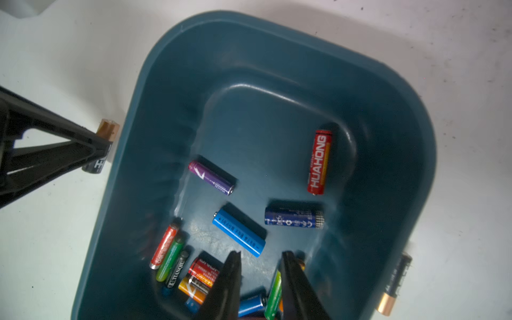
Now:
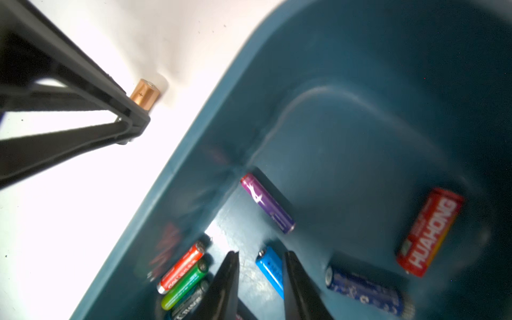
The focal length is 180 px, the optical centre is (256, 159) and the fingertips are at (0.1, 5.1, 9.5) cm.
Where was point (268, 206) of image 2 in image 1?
[211, 179]
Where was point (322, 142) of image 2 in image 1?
[237, 123]
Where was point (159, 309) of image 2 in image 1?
[155, 282]
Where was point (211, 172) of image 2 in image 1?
[158, 166]
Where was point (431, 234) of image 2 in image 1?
[317, 162]
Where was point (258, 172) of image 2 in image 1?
[200, 157]
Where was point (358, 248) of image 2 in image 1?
[281, 190]
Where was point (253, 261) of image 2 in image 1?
[212, 223]
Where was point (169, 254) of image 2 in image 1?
[151, 237]
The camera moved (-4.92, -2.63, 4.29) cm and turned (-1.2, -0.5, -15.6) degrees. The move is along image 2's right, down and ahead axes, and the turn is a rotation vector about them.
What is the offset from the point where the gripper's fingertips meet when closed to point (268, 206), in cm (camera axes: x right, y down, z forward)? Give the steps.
Same point in image 1: (211, 179)
Lens distortion: small
Corrected for the turn = (211, 179) rotated by (1.2, 0.5, 15.6) degrees = (210, 163)
Shift in x = 210 − 268 = -58 px
Pixels from centre = 210 − 256 = -46 px
Depth = (focal length × move right − pixels from centre × move ahead) ÷ shift = (180 × (-4.92) − (-46) × 4.29) ÷ (-58) = (-885.6 − (-197.34)) ÷ (-58) = -688.26 ÷ (-58) = 11.9 cm
Right of the camera ≈ 0.8 cm
Down from the camera ≈ 2.9 cm
From the fingertips = (right, down, depth) − fingertips = (0.8, 2.9, 11.9) − (0.1, 5.1, 9.5) = (0.7, -2.2, 2.4) cm
Would closing now pinch that exact spot? no
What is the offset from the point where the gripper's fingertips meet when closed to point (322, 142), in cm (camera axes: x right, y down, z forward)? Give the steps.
Same point in image 1: (237, 123)
Lens distortion: small
Corrected for the turn = (237, 123) rotated by (1.2, 0.5, 15.6) degrees = (249, 116)
Shift in x = 249 − 322 = -73 px
Pixels from centre = 249 − 256 = -7 px
Depth = (focal length × move right − pixels from centre × move ahead) ÷ shift = (180 × (-4.92) − (-7) × 4.29) ÷ (-73) = (-885.6 − (-30.03)) ÷ (-73) = -855.57 ÷ (-73) = 11.7 cm
Right of the camera = (x − centre x) × depth ÷ focal length = (322 − 256) × 11.7 ÷ 180 = 4.3 cm
Down from the camera = (y − centre y) × depth ÷ focal length = (142 − 159) × 11.7 ÷ 180 = -1.1 cm
From the fingertips = (right, down, depth) − fingertips = (4.3, -1.1, 11.7) − (0.1, 5.1, 9.5) = (4.2, -6.2, 2.2) cm
Would closing now pinch that exact spot? no
